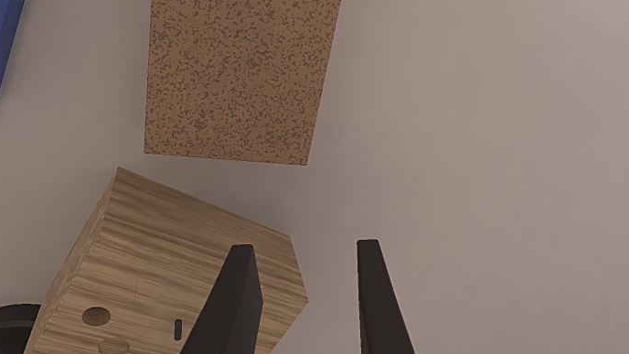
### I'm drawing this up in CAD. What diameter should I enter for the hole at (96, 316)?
0.6 in

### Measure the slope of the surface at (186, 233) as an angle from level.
90 deg

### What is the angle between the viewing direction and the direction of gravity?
32 deg

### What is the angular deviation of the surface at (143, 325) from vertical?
90 deg

